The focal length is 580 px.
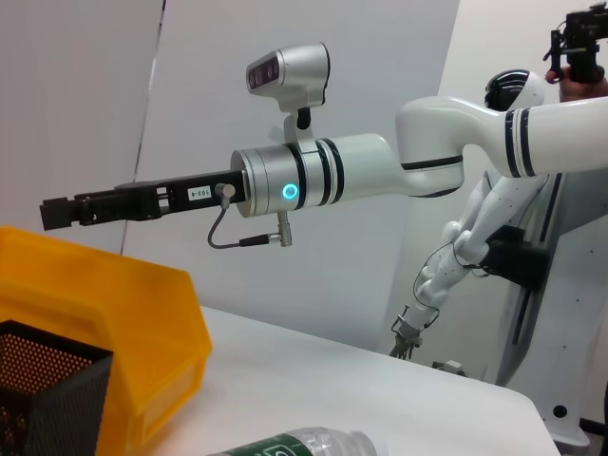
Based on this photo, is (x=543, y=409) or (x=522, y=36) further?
(x=522, y=36)

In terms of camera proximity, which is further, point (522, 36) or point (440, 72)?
point (522, 36)

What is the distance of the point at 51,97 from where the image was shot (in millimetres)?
644

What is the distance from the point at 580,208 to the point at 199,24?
4.955 feet

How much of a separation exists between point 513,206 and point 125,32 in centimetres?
139.6

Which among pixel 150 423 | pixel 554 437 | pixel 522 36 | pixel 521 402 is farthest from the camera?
pixel 522 36

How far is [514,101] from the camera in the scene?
2020mm

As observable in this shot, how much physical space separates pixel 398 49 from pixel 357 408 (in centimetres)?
48.3

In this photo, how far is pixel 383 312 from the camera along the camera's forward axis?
32.57 inches

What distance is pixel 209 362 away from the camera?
0.636 metres

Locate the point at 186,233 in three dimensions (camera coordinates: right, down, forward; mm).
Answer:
(-162, 4, 849)

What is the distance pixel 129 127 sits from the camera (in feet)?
2.675

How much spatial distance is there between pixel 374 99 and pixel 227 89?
8.23 inches

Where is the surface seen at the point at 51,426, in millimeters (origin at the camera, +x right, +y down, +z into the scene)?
(-119, 95, 284)

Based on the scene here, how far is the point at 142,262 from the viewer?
1.649 ft

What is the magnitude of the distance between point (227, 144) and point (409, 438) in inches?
18.62

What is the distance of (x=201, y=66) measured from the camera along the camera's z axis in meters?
0.830

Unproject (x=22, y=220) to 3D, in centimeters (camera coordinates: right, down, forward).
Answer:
(-31.0, -1.1, 65.9)

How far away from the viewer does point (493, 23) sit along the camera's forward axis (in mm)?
2506

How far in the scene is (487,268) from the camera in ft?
6.341

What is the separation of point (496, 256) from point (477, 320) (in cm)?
72.4

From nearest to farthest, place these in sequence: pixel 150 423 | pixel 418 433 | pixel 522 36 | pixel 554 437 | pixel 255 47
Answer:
pixel 150 423 < pixel 418 433 < pixel 255 47 < pixel 554 437 < pixel 522 36
